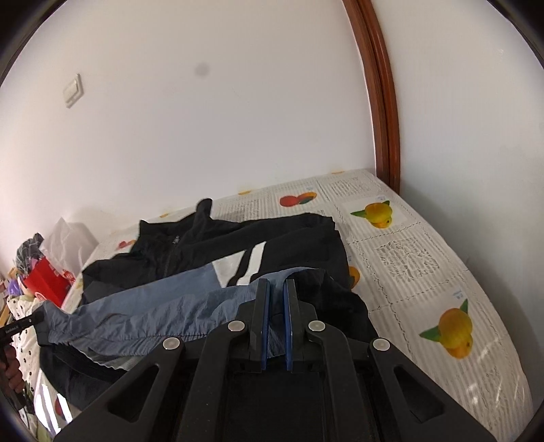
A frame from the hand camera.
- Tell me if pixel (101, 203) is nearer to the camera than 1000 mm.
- yes
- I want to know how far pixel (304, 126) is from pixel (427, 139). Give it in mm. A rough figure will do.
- approx 274 mm
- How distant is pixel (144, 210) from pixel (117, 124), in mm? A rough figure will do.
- Just about 263 mm.
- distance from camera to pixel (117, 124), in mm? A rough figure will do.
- Looks like 367 mm.
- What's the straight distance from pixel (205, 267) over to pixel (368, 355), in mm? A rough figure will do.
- roughly 275 mm
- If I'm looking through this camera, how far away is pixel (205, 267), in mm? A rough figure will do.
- I'd say 298 mm.
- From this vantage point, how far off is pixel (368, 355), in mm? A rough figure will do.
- It's 63 mm away.
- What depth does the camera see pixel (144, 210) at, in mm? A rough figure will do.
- Its depth is about 519 mm.
